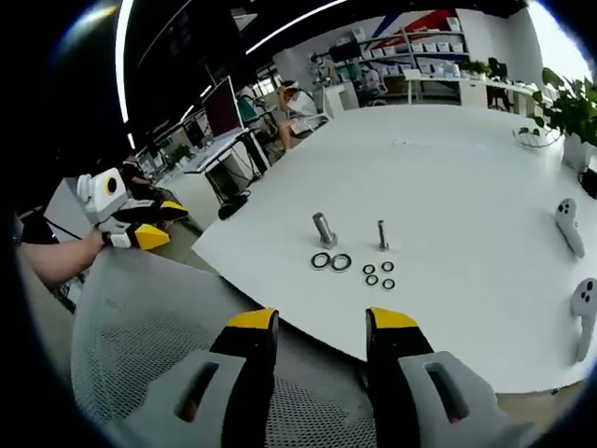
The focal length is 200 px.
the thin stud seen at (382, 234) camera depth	11 inches
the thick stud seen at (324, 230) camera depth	13 inches
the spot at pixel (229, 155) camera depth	83 inches
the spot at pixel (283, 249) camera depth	15 inches
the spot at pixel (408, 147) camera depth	21 inches
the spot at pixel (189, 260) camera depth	73 inches
